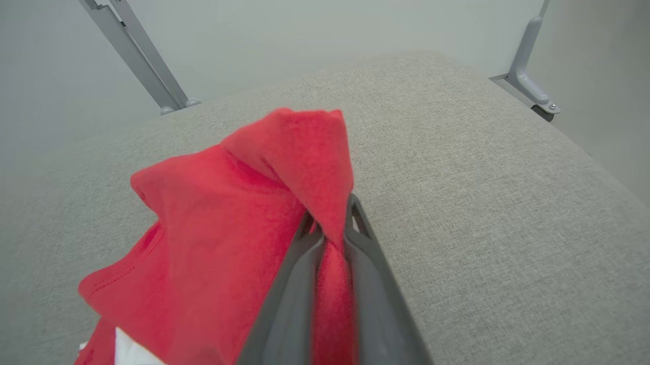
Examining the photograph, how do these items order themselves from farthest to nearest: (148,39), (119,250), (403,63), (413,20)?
1. (413,20)
2. (148,39)
3. (403,63)
4. (119,250)

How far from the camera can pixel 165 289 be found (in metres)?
0.142

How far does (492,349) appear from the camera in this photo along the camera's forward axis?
0.137m

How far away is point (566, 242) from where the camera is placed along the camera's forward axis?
0.164 metres

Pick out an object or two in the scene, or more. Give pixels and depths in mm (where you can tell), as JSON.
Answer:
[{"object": "bench", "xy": [482, 203], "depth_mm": 194}, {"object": "garment", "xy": [218, 228]}]

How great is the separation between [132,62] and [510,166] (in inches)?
28.13

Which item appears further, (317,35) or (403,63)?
(317,35)

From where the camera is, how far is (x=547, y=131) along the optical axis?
23.3cm

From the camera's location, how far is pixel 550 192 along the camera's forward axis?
190 mm

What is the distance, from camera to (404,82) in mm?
316

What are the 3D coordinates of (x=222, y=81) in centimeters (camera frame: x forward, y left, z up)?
(61.2, 25.2, 24.7)

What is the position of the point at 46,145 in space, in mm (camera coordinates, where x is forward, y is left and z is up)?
(621, 729, 94)

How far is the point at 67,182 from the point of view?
0.909 feet

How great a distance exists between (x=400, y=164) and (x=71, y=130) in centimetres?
81.8

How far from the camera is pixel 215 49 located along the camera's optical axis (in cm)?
55.7

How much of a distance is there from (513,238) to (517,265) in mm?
20

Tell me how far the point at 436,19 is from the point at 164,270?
0.744m

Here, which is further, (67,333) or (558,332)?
(67,333)
